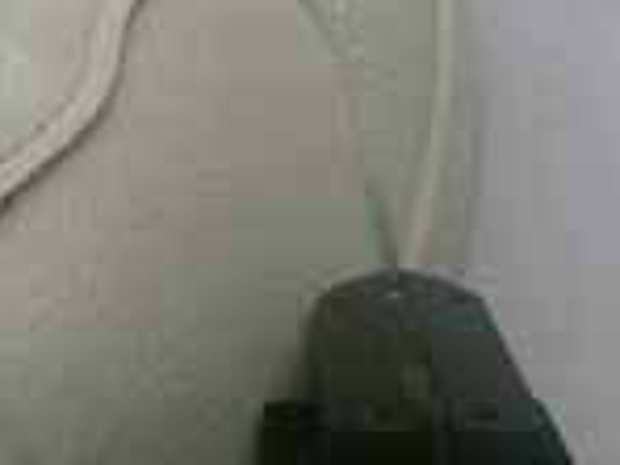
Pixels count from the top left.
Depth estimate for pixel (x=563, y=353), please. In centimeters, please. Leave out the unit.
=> 15
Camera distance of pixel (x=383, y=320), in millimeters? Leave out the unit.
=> 97
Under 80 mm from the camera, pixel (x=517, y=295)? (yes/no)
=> no
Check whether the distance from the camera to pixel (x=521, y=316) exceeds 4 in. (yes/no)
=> yes
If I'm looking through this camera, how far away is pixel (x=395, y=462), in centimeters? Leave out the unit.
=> 8
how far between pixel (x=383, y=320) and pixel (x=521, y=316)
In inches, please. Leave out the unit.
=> 2
